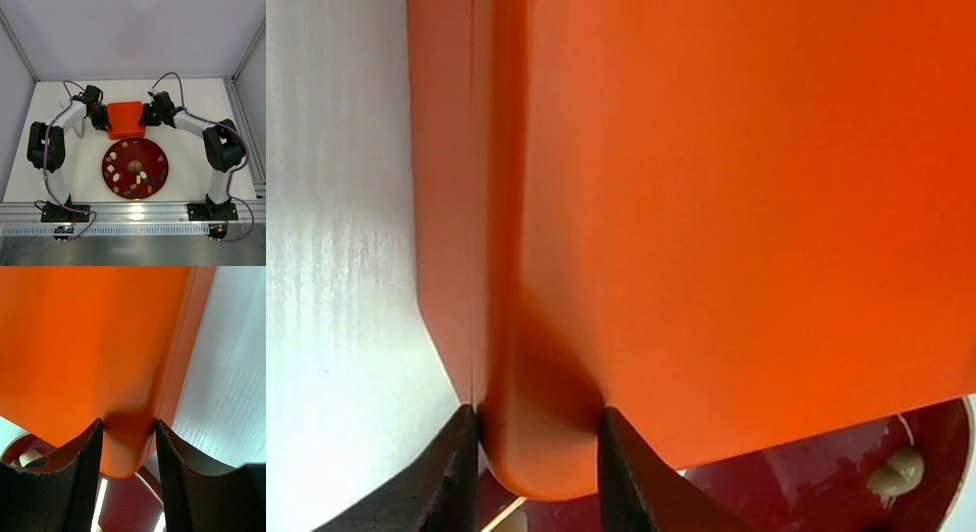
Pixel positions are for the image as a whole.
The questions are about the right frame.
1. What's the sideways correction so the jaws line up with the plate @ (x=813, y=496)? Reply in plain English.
Looks like 133 millimeters to the right.
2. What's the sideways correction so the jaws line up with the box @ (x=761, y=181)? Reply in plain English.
Looks like 41 millimeters to the right.
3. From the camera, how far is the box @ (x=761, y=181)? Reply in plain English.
Estimated at 124 millimeters.
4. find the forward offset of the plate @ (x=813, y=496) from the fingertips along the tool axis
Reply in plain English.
Roughly 74 millimeters.
